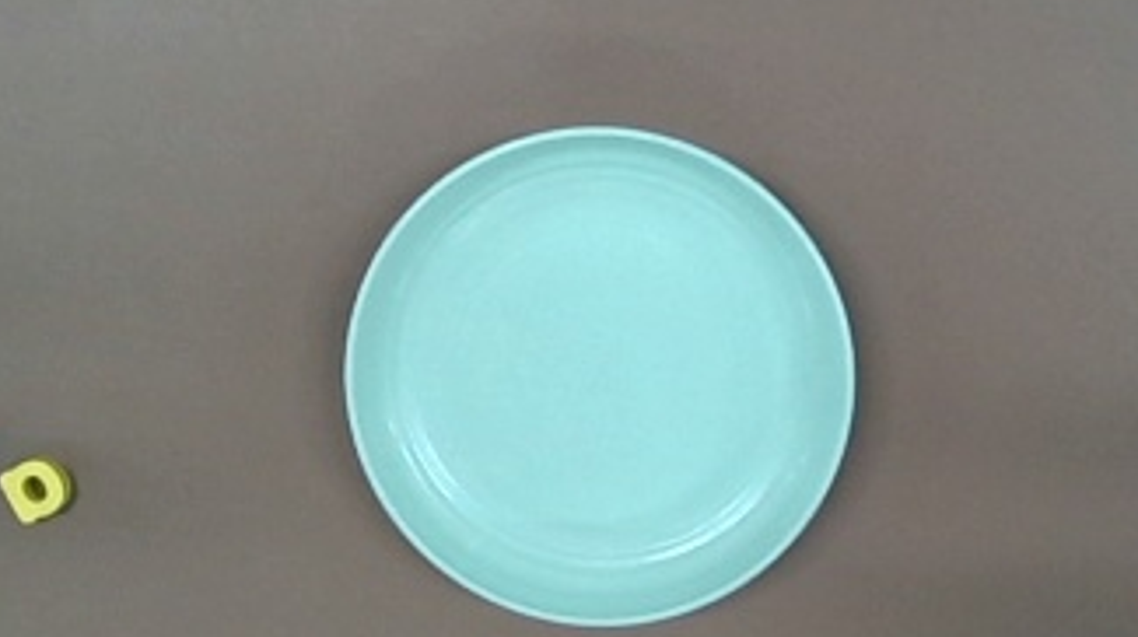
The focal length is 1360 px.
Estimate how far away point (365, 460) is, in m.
0.540
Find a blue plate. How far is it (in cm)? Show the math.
Location: (604, 351)
Edges: (348, 378), (852, 378)
Apparent size = 852 − 348 = 504 px
True size ≈ 19.8 cm
Depth = focal length × true size / apparent size = 1360 × 19.8 / 504 = 53.4 cm
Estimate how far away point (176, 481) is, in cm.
57.2
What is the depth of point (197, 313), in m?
0.559
